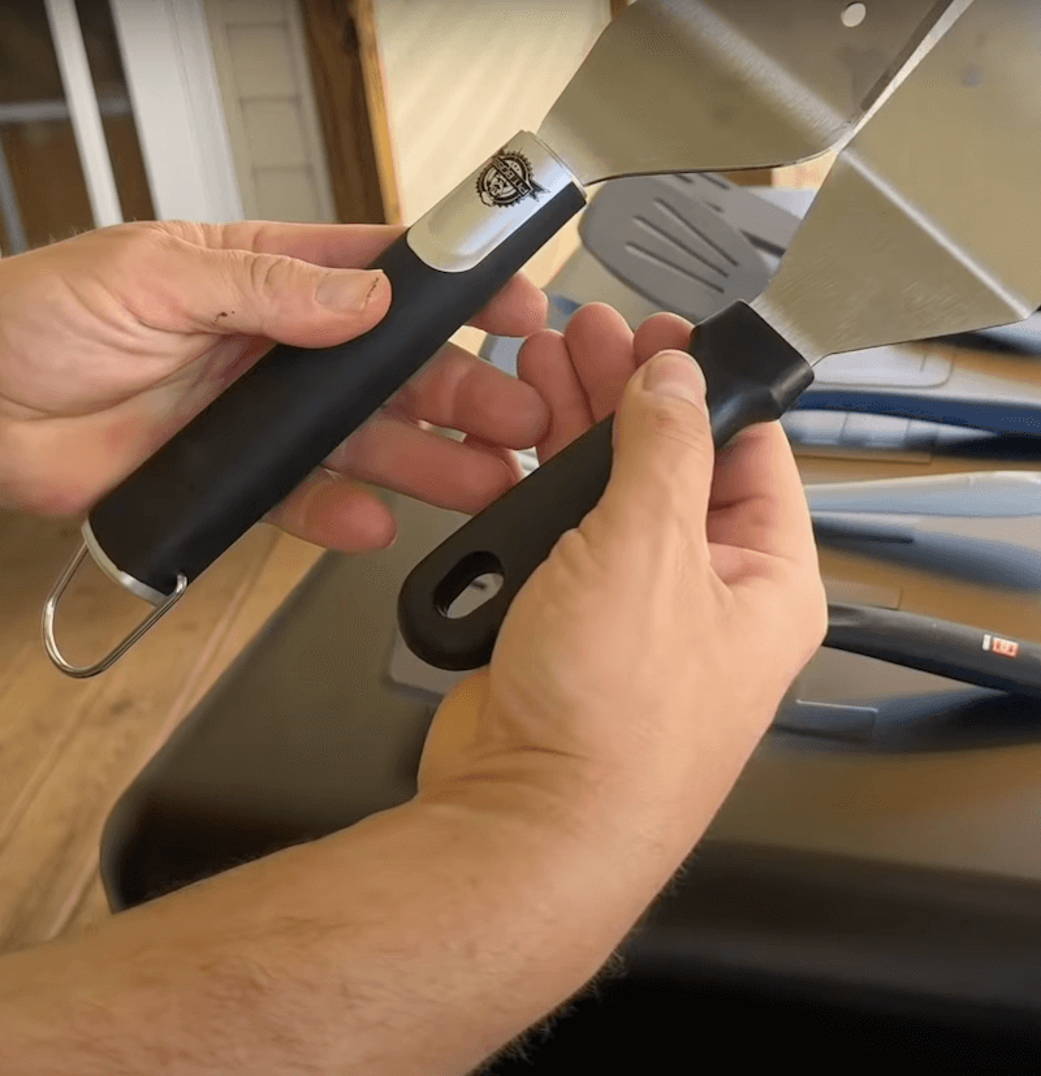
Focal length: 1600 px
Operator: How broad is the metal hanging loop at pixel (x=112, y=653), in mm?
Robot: 31 millimeters
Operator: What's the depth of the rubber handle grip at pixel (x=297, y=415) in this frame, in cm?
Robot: 39.0 centimeters
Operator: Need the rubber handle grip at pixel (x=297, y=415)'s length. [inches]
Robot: 5.7 inches
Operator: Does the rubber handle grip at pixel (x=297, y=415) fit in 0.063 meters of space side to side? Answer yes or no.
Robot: yes
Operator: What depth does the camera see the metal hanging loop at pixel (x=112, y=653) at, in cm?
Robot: 40.1 centimeters
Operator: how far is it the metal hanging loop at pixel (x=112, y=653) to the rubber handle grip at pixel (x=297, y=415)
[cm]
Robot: 7.7 centimeters
